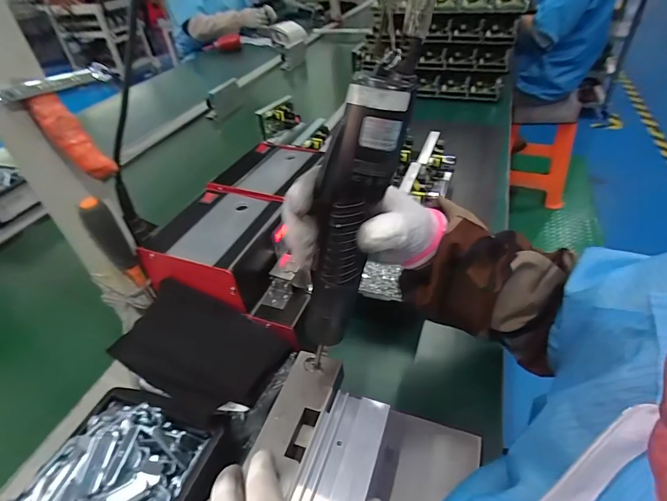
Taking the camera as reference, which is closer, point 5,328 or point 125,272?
point 125,272

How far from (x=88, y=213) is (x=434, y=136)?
548mm

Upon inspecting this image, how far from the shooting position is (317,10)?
181.3 cm

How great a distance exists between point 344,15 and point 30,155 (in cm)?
172.6

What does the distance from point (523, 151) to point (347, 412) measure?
1.619 meters

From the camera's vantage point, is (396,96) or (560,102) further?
(560,102)

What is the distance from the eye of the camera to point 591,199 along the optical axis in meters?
1.650

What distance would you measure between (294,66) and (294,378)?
1367mm

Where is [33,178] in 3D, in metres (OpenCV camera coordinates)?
(-0.268, -0.064, 0.343)

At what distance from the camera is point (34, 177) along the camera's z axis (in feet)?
1.121

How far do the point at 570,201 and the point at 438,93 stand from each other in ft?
3.366

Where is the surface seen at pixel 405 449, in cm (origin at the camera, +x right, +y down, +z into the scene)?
(6.3, 17.6, 33.9)

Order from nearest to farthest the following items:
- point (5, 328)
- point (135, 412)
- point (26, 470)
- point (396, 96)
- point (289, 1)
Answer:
point (396, 96), point (135, 412), point (26, 470), point (5, 328), point (289, 1)

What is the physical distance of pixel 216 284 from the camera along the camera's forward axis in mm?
395

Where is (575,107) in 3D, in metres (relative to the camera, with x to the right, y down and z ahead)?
(0.888, -0.525, 1.406)

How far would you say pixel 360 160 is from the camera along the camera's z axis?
222mm

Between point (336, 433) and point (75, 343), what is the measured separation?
2.888ft

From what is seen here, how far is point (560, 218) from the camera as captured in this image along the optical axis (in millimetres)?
1636

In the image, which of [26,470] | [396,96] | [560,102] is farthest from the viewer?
[560,102]

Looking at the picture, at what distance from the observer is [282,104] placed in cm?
93.8

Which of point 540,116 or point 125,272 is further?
point 540,116

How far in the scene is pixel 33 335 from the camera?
33.49 inches

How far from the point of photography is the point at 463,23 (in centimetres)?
86.0
